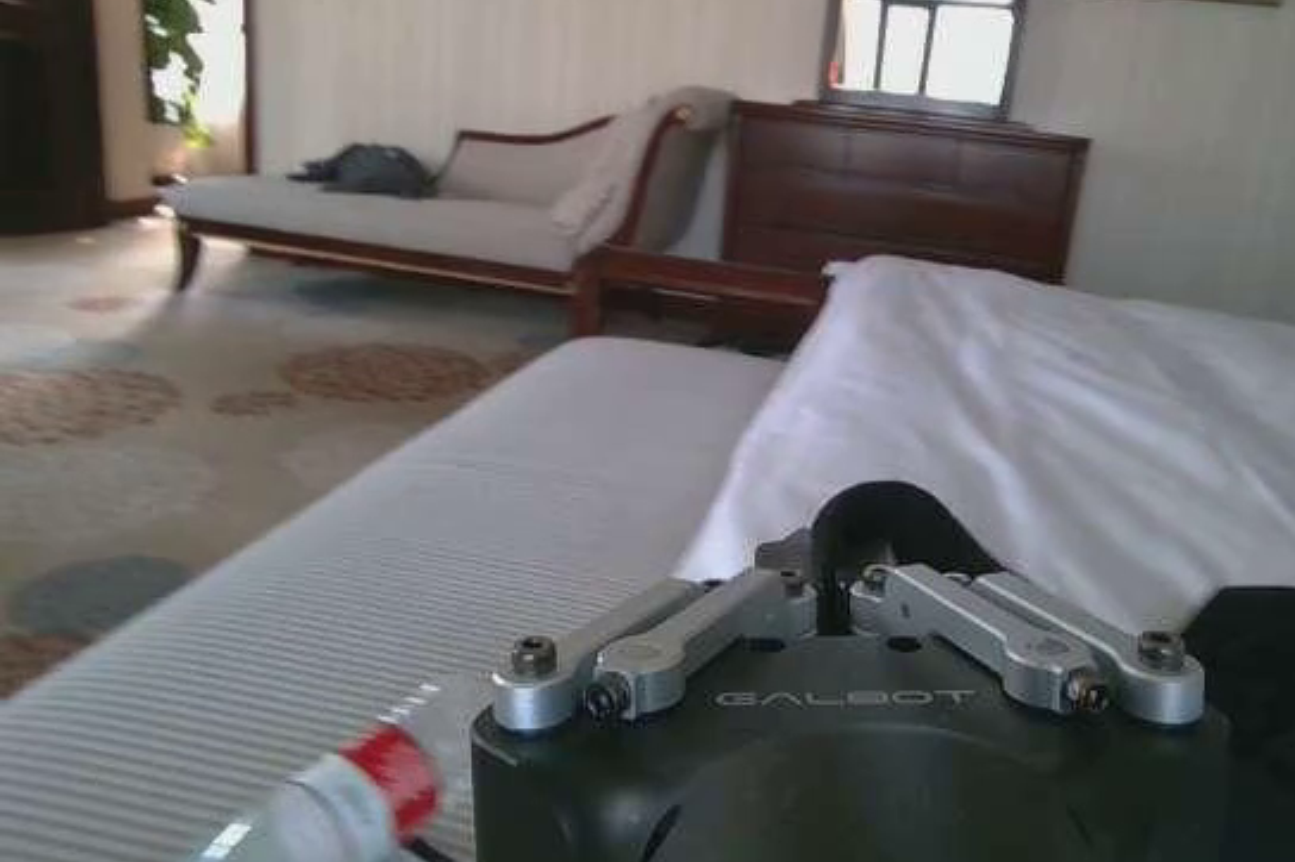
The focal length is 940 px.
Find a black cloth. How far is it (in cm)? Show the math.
Pixel: (363, 167)
Opposite edges: (304, 165), (427, 173)
Apparent size = √((427 − 304)² + (173 − 165)²) = 123 px
Real size ≈ 48.9 cm
Distance from the camera = focal length × real size ÷ apparent size = 940 × 48.9 ÷ 123 = 373.7 cm
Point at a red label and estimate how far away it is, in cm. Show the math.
Pixel: (389, 756)
Opposite edges: (370, 734), (427, 819)
Apparent size = √((427 − 370)² + (819 − 734)²) = 102 px
Real size ≈ 5.6 cm
Distance from the camera = focal length × real size ÷ apparent size = 940 × 5.6 ÷ 102 = 51.6 cm
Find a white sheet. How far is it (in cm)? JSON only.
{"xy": [1150, 458], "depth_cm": 79.5}
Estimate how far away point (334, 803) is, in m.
0.473
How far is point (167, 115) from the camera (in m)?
4.522
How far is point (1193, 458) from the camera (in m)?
0.783
